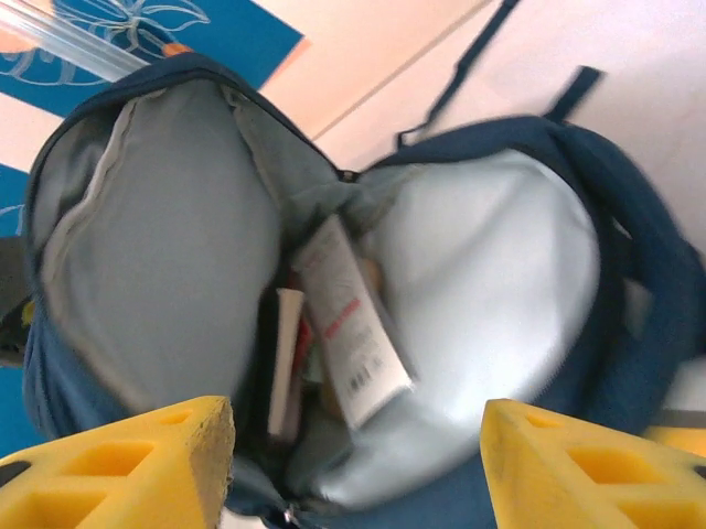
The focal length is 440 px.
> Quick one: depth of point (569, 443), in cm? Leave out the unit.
7.1
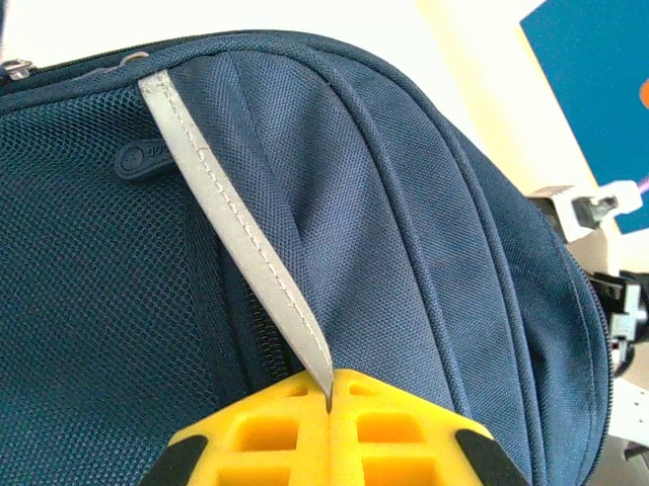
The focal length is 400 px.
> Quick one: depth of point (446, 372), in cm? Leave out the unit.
11.5
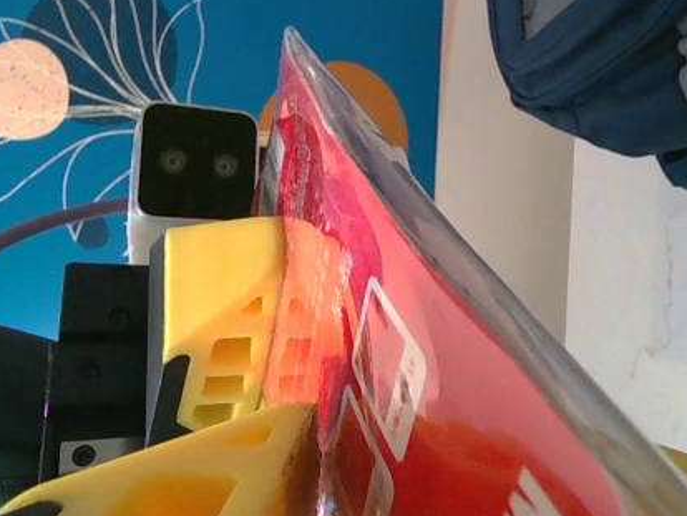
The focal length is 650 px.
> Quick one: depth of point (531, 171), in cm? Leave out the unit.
67.9
